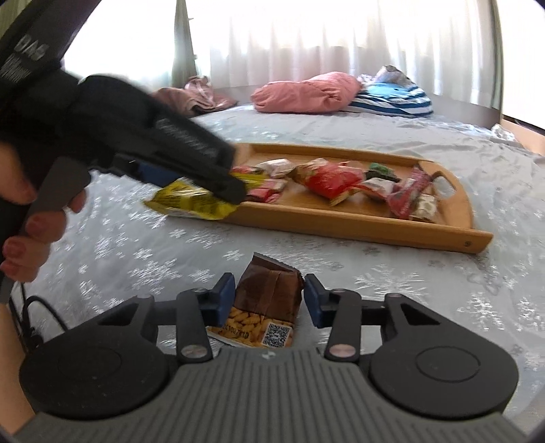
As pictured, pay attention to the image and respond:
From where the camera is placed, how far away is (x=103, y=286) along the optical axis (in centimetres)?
17.2

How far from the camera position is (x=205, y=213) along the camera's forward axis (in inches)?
6.50

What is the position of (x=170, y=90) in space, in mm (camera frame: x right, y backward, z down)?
(-528, -1157, -672)

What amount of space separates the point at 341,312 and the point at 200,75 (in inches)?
77.85

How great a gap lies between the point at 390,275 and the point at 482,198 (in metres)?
0.242

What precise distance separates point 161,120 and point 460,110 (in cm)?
184.4

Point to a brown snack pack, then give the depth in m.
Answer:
[269,296], 0.127 m

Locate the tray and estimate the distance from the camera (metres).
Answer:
(358, 222), 0.217 metres

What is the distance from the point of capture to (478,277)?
163 mm

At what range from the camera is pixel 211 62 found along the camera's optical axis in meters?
1.593

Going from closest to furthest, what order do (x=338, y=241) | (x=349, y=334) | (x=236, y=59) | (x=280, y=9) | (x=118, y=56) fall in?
1. (x=349, y=334)
2. (x=338, y=241)
3. (x=118, y=56)
4. (x=280, y=9)
5. (x=236, y=59)

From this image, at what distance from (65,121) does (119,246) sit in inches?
6.97

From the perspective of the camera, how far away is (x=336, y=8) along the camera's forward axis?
3.864ft

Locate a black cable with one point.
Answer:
[27,313]

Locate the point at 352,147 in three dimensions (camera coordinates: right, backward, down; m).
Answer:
(0.172, -0.503, -0.146)

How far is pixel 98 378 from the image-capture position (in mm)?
39

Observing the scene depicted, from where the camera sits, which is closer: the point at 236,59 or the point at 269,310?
the point at 269,310

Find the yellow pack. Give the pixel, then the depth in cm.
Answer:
(191,201), 16.9 cm

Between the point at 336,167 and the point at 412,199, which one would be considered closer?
the point at 412,199

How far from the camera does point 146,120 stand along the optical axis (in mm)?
86

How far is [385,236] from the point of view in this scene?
0.216 m
